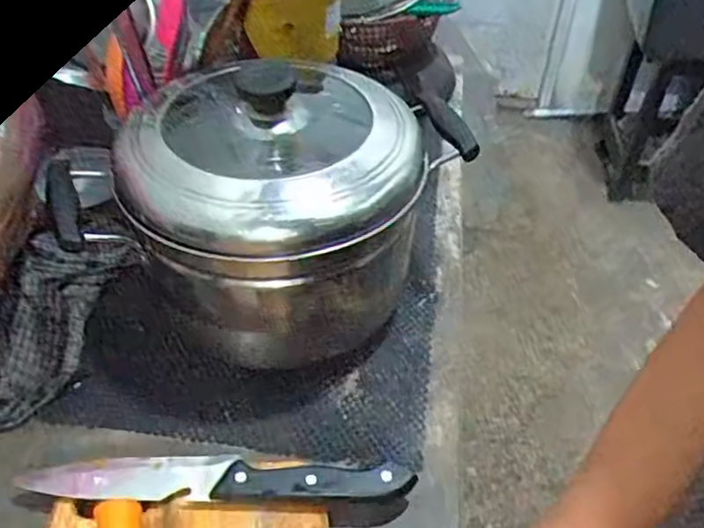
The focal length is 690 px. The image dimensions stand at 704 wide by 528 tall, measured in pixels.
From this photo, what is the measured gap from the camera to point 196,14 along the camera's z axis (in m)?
0.545

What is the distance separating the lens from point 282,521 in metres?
0.449

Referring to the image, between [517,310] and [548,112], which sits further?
[548,112]

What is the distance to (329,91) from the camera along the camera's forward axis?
1.795 feet

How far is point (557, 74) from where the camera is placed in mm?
2270

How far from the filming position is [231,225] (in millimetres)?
434

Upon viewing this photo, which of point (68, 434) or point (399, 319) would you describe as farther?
point (399, 319)

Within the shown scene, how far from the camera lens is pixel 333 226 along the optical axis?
1.452ft

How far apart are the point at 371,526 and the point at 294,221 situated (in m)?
0.212

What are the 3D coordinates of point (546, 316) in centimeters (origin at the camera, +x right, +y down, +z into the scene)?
(47.5, 12.8, 168.0)

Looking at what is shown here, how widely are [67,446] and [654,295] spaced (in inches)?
61.45

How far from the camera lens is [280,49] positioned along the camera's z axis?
2.213 feet

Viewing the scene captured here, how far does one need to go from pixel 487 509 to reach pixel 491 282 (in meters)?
0.602

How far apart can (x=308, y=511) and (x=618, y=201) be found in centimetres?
170.7

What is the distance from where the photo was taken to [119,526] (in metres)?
0.439

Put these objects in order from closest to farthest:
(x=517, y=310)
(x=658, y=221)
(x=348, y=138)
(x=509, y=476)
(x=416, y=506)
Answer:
(x=416, y=506) < (x=348, y=138) < (x=509, y=476) < (x=517, y=310) < (x=658, y=221)

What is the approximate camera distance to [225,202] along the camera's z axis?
435 millimetres

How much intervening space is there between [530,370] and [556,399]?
0.091m

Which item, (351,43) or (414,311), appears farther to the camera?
(351,43)

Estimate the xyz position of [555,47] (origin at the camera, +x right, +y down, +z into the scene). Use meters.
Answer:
(0.651, -0.691, 2.196)

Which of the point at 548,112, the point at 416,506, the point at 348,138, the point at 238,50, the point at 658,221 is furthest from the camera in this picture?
the point at 548,112

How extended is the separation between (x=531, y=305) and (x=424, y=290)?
1.145 metres

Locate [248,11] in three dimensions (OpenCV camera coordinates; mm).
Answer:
(-92, -225, 610)
